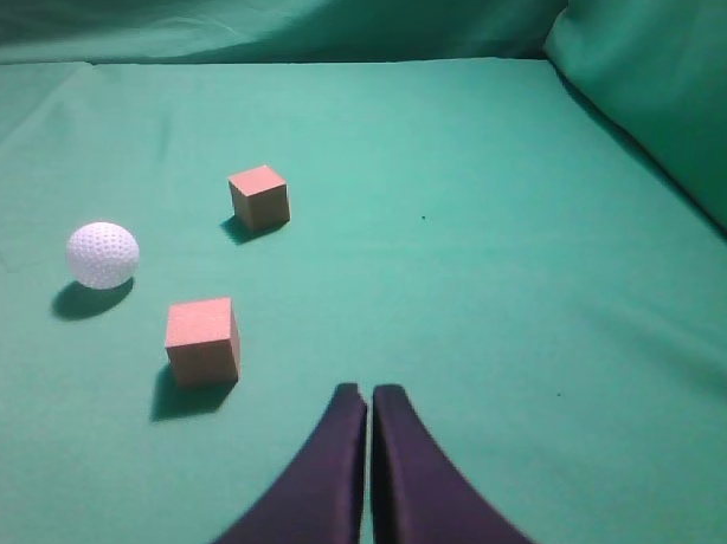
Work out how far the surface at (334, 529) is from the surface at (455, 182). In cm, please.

38.7cm

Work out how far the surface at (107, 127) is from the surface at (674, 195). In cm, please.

47.4cm

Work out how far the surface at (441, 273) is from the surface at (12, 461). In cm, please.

23.7cm

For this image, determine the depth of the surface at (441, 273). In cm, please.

35.5cm

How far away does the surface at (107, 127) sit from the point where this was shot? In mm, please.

529mm

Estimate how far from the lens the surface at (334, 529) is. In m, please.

0.070m

